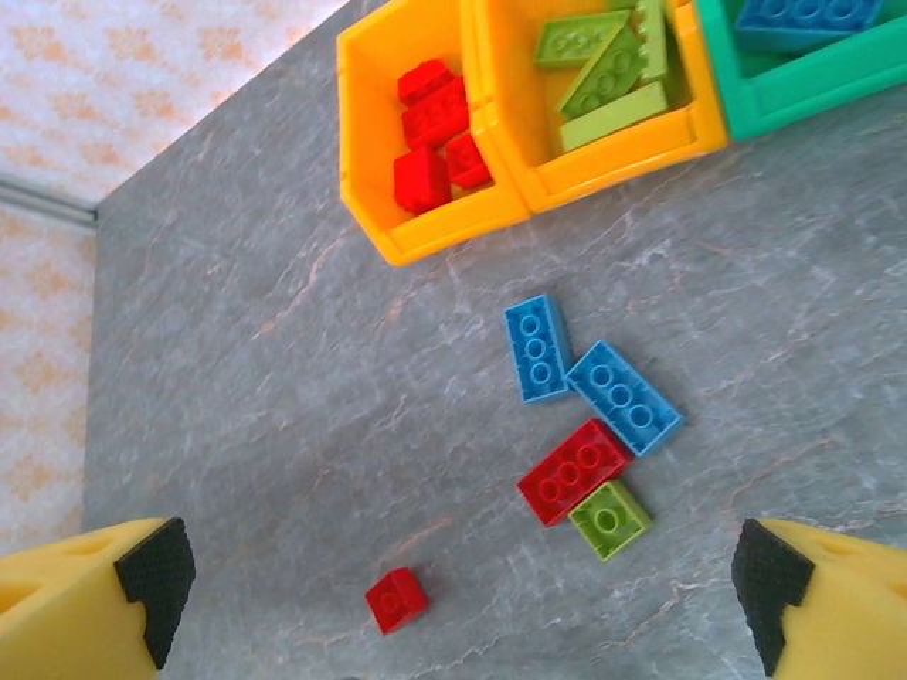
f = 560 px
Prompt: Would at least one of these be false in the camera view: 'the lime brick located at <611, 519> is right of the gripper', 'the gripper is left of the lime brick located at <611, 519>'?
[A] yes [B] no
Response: B

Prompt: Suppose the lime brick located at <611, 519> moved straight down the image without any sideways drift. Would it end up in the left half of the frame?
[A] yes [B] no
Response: B

